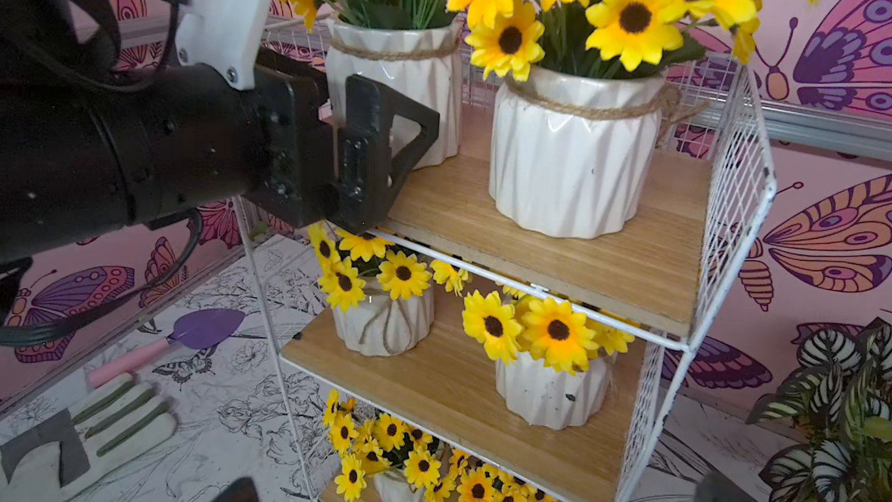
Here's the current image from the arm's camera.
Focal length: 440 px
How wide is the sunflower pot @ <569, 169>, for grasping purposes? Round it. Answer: That'd be about 0.08 m.
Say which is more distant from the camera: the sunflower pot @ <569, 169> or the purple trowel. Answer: Probably the purple trowel.
